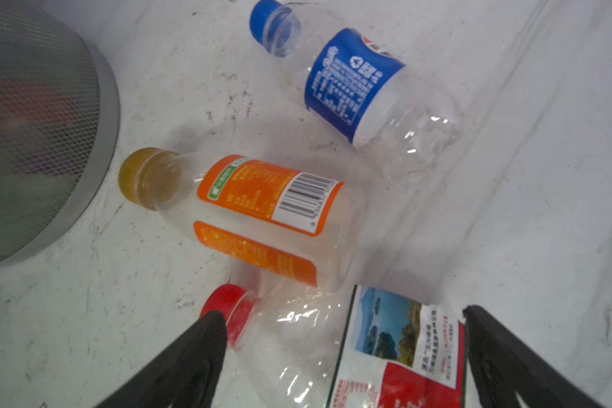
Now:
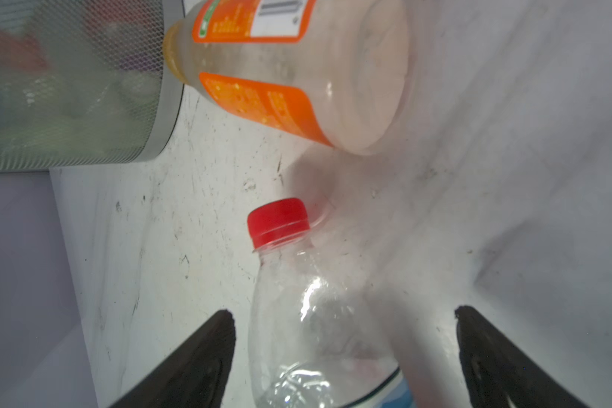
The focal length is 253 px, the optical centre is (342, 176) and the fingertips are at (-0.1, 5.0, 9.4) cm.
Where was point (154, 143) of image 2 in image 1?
[28, 250]
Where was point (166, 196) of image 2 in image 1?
[25, 316]
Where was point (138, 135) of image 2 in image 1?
[10, 242]
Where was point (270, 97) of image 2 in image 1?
[279, 258]
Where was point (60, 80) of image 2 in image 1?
out of view
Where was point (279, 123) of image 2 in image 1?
[274, 269]
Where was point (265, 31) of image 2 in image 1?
[286, 221]
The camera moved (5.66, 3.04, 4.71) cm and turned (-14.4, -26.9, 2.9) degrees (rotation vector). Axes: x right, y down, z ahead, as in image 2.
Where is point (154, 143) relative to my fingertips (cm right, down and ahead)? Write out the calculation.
In image 1: (28, 250)
Lens distortion: small
Without the rotation = (28, 250) rotated by (14.4, 26.9, -2.9) degrees = (234, 179)
Parallax in x = 234 − 154 = 80 px
Pixels from centre = 234 − 342 = -108 px
Depth = (focal length × move right − pixels from centre × move ahead) / parallax = (253 × 5.66 − (-108) × 4.71) / 80 = (1431.98 − (-508.68)) / 80 = 1940.66 / 80 = 24.3 cm
Right of the camera ≈ -18.2 cm
Down from the camera ≈ -2.9 cm
Offset = (right, down, depth) − fingertips = (-18.2, -2.9, 24.3) − (-0.1, 5.0, 9.4) = (-18.1, -7.9, 14.9) cm
Would closing now pinch that exact spot? no
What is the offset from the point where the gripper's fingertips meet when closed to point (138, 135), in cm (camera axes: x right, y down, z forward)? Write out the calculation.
In image 1: (10, 242)
Lens distortion: small
Without the rotation = (10, 242) rotated by (14.4, 26.9, -2.9) degrees = (225, 174)
Parallax in x = 225 − 138 = 87 px
Pixels from centre = 225 − 342 = -117 px
Depth = (focal length × move right − pixels from centre × move ahead) / parallax = (253 × 5.66 − (-117) × 4.71) / 87 = (1431.98 − (-551.07)) / 87 = 1983.05 / 87 = 22.8 cm
Right of the camera ≈ -18.4 cm
Down from the camera ≈ -3.4 cm
Offset = (right, down, depth) − fingertips = (-18.4, -3.4, 22.8) − (-0.1, 5.0, 9.4) = (-18.3, -8.4, 13.4) cm
Would closing now pinch that exact spot? no
